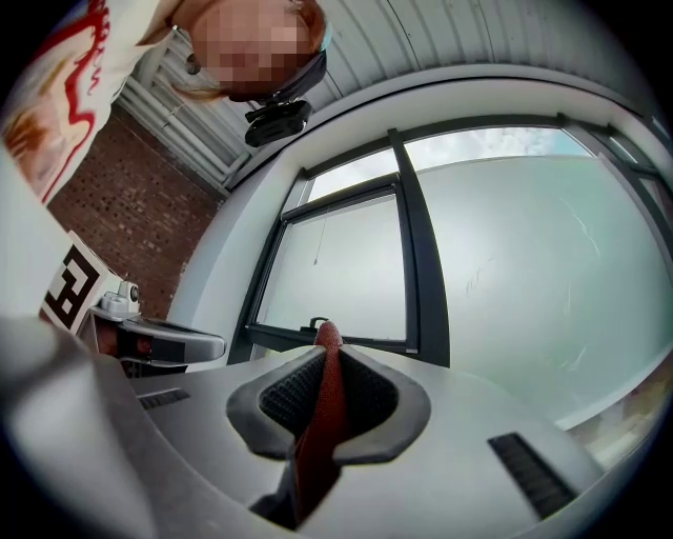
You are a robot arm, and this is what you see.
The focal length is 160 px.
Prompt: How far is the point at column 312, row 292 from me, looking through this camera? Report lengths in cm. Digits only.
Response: 77.0

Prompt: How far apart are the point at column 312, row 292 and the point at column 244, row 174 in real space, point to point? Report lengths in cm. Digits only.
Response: 181.9

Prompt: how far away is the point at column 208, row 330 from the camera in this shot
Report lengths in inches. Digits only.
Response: 24.9

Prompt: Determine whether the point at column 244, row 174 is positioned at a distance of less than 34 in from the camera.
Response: No

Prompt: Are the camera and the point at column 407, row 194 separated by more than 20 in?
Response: Yes

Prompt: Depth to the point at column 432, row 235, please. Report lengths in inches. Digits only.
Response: 19.1

